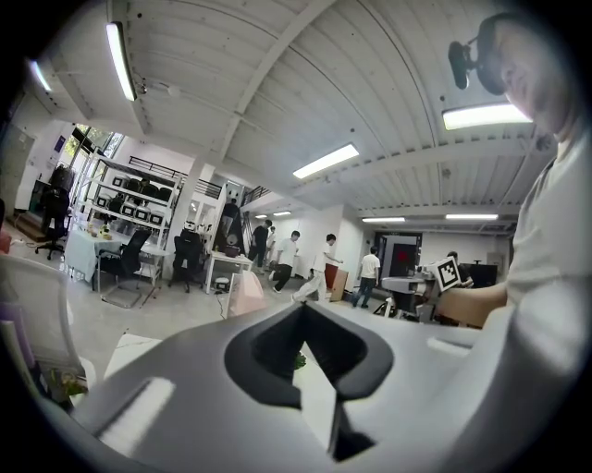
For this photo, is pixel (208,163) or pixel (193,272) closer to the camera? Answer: Going with pixel (193,272).
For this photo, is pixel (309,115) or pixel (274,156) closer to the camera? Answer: Going with pixel (309,115).
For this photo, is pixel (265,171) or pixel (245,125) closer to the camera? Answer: Going with pixel (245,125).
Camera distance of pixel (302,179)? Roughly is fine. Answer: Estimated at 3.3m.
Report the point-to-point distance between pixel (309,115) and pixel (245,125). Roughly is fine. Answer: I'd say 1.1m.
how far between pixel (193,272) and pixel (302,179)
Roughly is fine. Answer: Around 3.1m.
